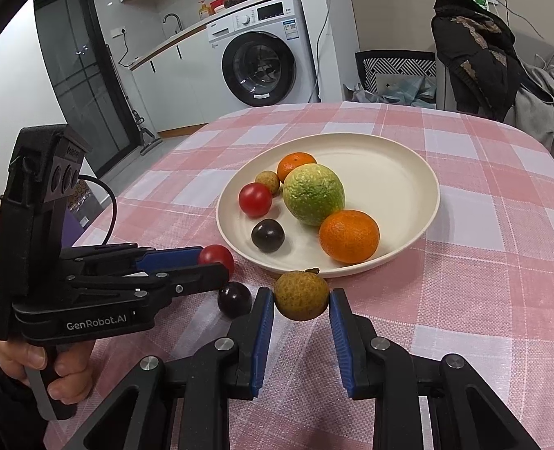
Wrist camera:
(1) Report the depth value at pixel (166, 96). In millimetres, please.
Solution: 1995 mm
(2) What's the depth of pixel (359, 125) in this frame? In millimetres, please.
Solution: 363 mm
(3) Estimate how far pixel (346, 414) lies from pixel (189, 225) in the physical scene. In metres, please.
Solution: 0.242 m
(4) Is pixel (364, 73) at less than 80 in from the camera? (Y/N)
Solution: Y
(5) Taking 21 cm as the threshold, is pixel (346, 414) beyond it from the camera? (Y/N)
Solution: N
